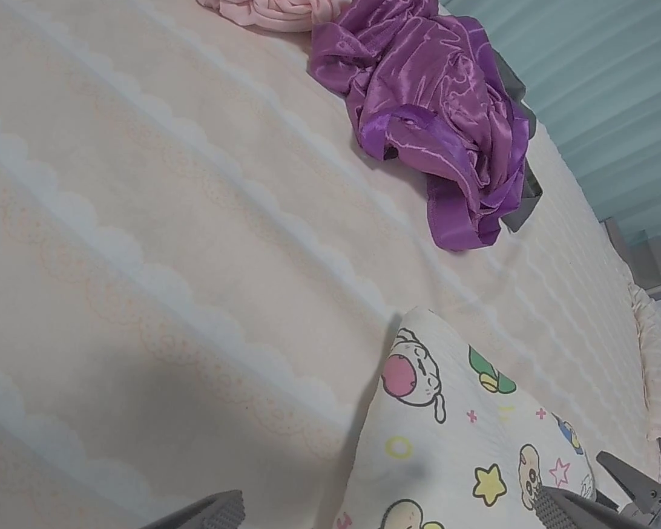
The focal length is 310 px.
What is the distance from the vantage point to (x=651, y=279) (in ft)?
3.832

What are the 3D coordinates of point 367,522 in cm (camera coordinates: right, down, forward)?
(1.1, 10.3, 9.9)

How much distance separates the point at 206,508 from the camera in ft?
0.219

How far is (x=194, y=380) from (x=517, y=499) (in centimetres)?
18.3

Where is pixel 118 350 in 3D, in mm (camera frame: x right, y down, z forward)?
(-87, 30, 114)

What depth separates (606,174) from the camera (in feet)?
3.925

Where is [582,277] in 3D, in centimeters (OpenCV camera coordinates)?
(50.8, 0.1, 52.1)

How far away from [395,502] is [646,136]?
5.858 ft

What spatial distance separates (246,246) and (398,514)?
5.77 inches

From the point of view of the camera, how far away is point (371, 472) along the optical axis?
0.381ft

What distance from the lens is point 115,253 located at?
5.15 inches

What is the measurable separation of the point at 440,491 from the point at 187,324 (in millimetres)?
138

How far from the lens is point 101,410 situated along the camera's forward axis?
10.0 cm

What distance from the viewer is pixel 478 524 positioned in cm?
10.8

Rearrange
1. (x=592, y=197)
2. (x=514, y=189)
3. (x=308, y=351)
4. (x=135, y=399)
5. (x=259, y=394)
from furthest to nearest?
(x=592, y=197) → (x=514, y=189) → (x=308, y=351) → (x=259, y=394) → (x=135, y=399)

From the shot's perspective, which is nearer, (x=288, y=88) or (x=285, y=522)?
(x=285, y=522)

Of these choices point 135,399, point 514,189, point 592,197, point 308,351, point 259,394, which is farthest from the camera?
point 592,197

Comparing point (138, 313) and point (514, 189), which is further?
point (514, 189)

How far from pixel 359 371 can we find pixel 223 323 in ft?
0.253

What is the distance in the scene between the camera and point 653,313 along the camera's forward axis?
849 millimetres

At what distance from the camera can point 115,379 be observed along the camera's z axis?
10.9 centimetres

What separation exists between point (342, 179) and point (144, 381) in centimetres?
17.7
